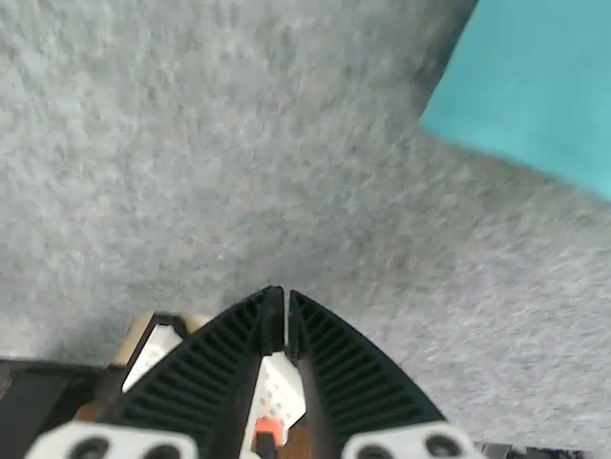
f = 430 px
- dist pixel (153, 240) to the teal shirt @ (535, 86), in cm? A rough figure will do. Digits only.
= 18
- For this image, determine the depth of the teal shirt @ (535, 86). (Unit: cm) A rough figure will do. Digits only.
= 14
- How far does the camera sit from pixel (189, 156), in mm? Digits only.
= 189
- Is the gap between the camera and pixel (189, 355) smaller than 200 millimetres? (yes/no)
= yes
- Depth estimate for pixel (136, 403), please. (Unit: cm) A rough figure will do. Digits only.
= 8
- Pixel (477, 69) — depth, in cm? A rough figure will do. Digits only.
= 14
